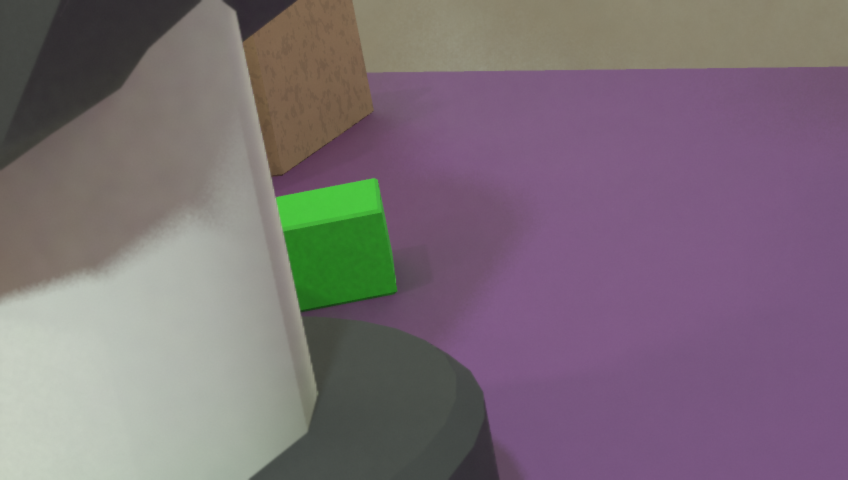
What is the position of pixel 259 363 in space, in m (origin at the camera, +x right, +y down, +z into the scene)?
(-0.026, 0.019, 0.258)

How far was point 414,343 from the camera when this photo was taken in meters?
0.30

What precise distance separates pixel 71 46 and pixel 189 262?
0.155ft

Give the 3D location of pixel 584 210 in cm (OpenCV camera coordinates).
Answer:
(4.9, -0.9, 50.2)

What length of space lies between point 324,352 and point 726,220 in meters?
0.19

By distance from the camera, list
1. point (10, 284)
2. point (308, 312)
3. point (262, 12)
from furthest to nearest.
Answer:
point (308, 312)
point (262, 12)
point (10, 284)

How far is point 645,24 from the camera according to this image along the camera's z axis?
0.96 m

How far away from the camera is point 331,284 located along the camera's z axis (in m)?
0.45

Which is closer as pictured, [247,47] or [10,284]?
[10,284]

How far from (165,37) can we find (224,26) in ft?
0.06

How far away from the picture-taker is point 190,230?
0.24m

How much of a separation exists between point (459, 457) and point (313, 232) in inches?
7.82

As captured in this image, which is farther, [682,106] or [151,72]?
[682,106]

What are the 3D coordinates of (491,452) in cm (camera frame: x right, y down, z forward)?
(1.1, 3.5, 27.4)

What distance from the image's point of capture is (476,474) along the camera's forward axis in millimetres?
261

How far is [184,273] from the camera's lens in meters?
0.24

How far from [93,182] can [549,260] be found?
0.24 m

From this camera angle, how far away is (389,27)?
44.01 inches

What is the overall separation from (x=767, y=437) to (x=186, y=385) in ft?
0.41

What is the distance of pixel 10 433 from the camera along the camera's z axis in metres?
0.24

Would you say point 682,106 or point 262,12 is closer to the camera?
point 262,12

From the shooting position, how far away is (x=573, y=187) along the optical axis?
53.2cm

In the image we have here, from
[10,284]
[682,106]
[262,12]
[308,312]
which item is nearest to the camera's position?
[10,284]
